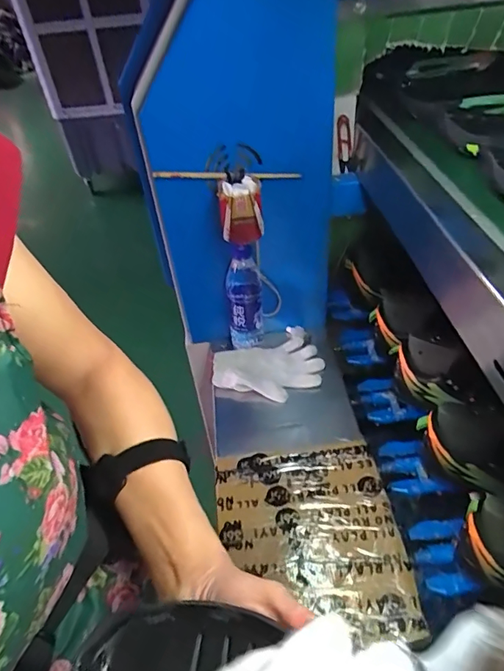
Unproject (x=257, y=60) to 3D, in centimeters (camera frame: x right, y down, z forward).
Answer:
(0.9, -43.9, 74.2)

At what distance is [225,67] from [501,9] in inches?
16.09

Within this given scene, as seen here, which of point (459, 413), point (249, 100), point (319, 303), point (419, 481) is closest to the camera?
point (459, 413)

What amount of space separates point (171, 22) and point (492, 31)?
44.6 centimetres

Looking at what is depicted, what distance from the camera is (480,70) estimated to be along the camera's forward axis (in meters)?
0.828

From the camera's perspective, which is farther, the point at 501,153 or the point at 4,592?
the point at 501,153

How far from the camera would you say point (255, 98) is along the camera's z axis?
0.788m

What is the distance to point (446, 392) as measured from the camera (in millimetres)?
742

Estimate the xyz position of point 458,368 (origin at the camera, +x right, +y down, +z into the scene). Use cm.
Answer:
(31.8, 5.1, 71.9)

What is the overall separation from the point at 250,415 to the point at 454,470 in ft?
1.333

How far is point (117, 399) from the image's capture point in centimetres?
39.5

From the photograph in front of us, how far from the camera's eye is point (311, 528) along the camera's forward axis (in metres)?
0.641

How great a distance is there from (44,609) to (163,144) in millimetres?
871

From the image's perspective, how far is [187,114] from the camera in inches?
34.64

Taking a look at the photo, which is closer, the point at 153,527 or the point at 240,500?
the point at 153,527

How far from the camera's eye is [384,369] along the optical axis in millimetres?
914

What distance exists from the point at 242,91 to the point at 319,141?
16.5 centimetres

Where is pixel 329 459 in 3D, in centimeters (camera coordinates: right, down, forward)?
(11.8, 19.0, 71.1)

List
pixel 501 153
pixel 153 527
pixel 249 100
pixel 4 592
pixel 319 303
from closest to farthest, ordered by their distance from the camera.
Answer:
1. pixel 4 592
2. pixel 153 527
3. pixel 501 153
4. pixel 249 100
5. pixel 319 303

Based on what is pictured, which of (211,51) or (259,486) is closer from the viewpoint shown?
(259,486)

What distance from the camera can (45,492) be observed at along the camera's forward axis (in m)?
0.255

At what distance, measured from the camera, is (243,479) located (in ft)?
2.302

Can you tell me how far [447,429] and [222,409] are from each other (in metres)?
0.449
